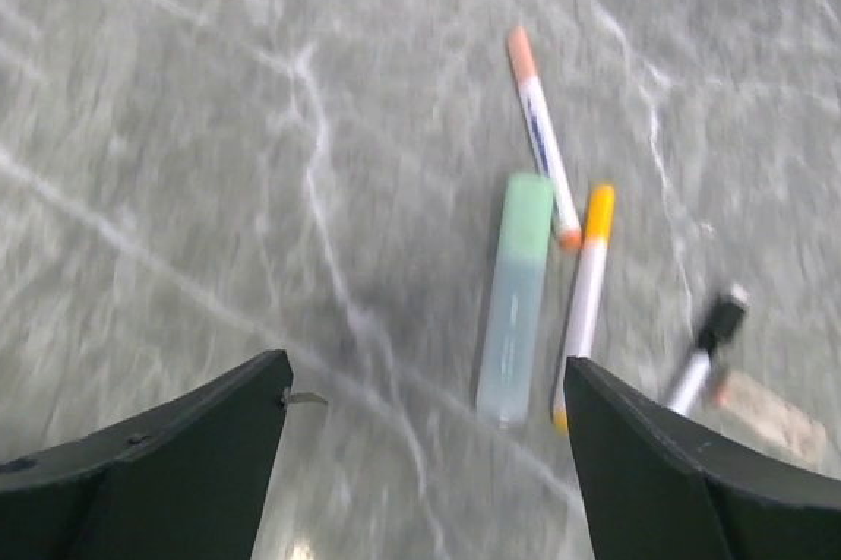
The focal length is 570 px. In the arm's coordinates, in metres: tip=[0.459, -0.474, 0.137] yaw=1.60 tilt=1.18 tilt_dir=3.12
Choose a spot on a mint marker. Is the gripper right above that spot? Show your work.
Mint marker: at (503, 389)
Where the gripper would land: (406, 412)
Error right in the image ≈ 0.042 m
Error up in the image ≈ 0.011 m
Image right, in the arm's axes = (cos(yaw), sin(yaw)) = (cos(1.60), sin(1.60)) = (-0.029, 1.000)
Image up, in the arm's axes = (-sin(yaw), cos(yaw)) = (-1.000, -0.029)
Move = error right × image right + error up × image up = 0.042 × (-0.029, 1.000) + 0.011 × (-1.000, -0.029) = (-0.012, 0.042) m
Goal = tip + move = (0.459, -0.474) + (-0.012, 0.042) = (0.447, -0.432) m
Distance to move = √((-0.012)² + 0.042²) = 0.044 m
Lined up (within 0.02 m)? 0.044 ≥ 0.02, so no
